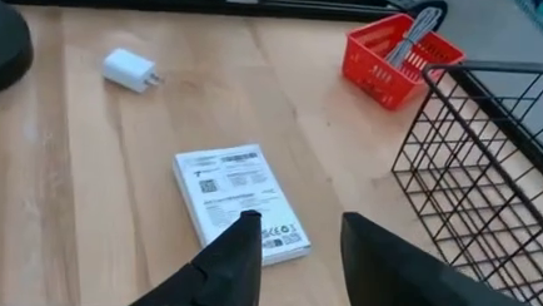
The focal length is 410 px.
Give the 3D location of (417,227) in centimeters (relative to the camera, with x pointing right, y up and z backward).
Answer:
(14.3, -7.3, -40.2)

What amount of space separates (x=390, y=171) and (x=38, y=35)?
418 millimetres

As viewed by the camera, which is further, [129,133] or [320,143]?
[320,143]

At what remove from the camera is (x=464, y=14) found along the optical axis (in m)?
3.125

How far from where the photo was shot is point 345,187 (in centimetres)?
41.4

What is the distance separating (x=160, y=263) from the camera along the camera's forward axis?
30.5cm

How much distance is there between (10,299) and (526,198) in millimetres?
347

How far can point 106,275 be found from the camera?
0.288m

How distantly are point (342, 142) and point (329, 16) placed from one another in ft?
0.910

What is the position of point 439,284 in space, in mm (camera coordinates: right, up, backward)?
(27, -21, -67)

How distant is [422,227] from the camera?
0.404 meters

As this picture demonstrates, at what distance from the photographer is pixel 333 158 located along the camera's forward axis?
0.438 metres

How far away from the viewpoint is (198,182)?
1.126 ft

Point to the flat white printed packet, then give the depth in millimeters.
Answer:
[238, 201], 341 millimeters

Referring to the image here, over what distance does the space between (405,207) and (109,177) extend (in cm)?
28.7

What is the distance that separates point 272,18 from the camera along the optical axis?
0.612 metres

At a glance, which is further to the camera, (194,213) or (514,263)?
(514,263)
